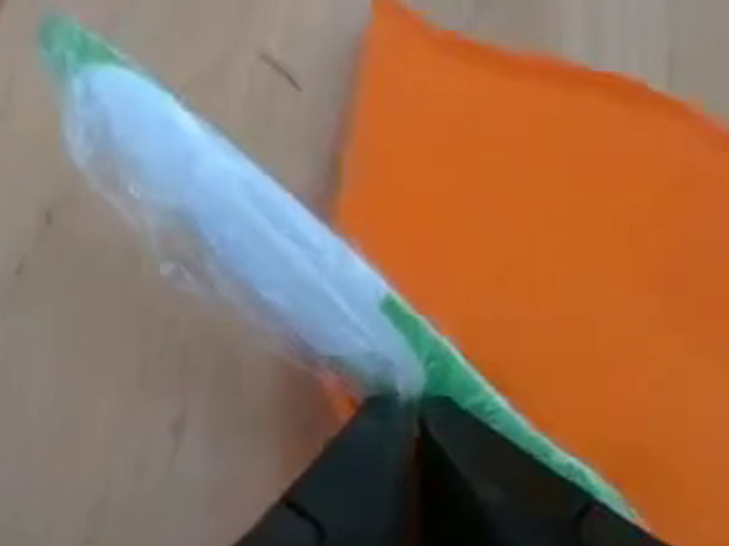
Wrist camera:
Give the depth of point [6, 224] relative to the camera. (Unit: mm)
approximately 137 millimeters

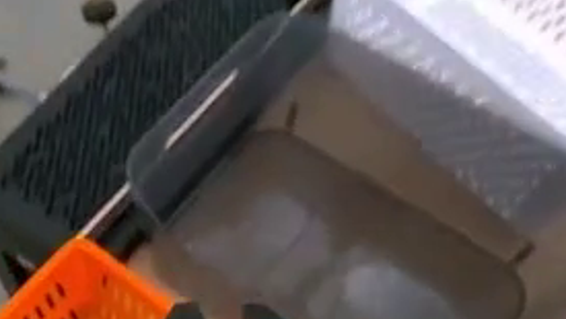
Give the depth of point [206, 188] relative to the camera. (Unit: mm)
approximately 373 millimeters

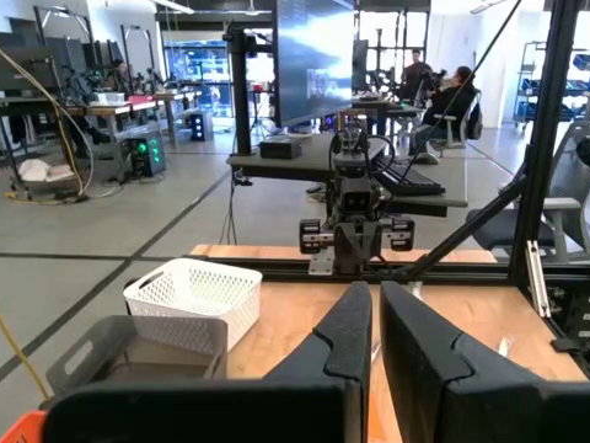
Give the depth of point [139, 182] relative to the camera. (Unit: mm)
approximately 4641 millimeters

